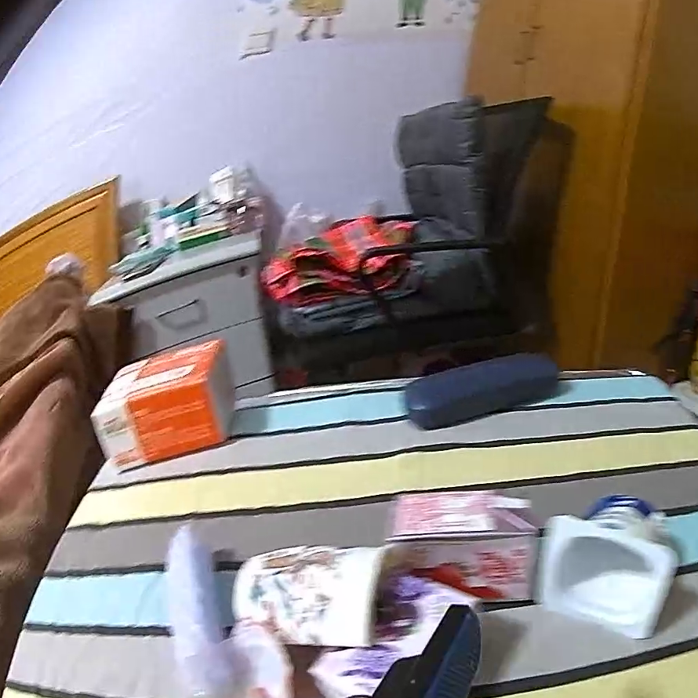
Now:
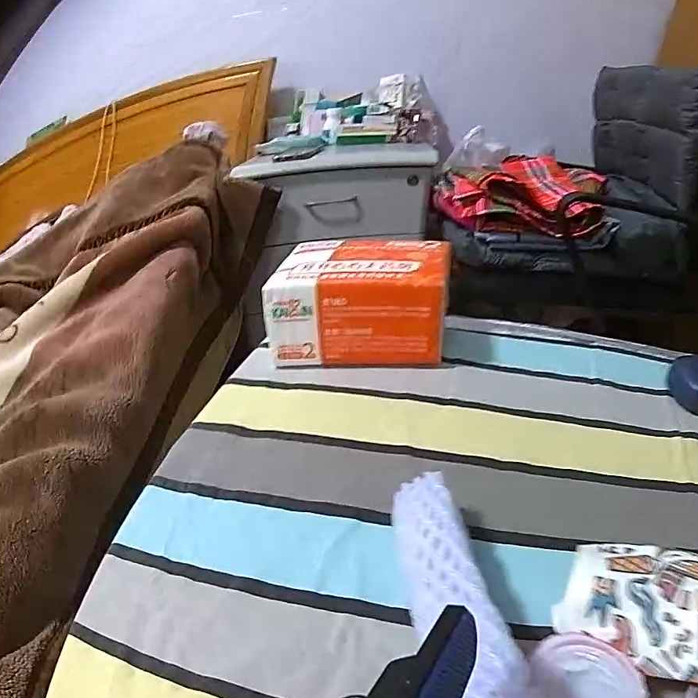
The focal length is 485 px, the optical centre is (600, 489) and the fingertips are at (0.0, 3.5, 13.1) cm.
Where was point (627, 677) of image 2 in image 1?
[274, 646]
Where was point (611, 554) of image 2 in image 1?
[268, 557]
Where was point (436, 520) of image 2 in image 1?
[182, 562]
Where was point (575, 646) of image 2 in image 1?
[244, 628]
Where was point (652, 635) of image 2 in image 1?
[287, 612]
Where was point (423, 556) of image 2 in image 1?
[176, 589]
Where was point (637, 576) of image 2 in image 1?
[280, 569]
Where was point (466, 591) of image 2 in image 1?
[193, 608]
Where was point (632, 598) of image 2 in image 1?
[276, 586]
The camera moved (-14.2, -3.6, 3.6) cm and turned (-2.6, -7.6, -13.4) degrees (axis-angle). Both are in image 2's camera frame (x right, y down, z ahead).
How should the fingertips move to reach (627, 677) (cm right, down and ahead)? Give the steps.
In image 1: (274, 646)
Lens distortion: too large to triangulate
Depth ~ 15.6 cm
Right of the camera ~ 0.9 cm
Down from the camera ~ 6.4 cm
Offset = (right, down, depth) - fingertips = (0.9, 6.4, 15.6) - (0.0, 3.5, 13.1) = (0.9, 2.9, 2.5) cm
Would the fingertips close on that exact spot? no
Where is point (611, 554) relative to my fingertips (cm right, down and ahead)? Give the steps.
In image 1: (268, 557)
Lens distortion: too large to triangulate
Depth ~ 18.1 cm
Right of the camera = (x - centre x) * depth / focal length = (611 - 600) * 18.1 / 485 = 0.4 cm
Down from the camera = (y - centre y) * depth / focal length = (554 - 489) * 18.1 / 485 = 2.4 cm
Offset = (right, down, depth) - fingertips = (0.4, 2.4, 18.1) - (0.0, 3.5, 13.1) = (0.4, -1.1, 5.0) cm
Would the fingertips close on that exact spot? no
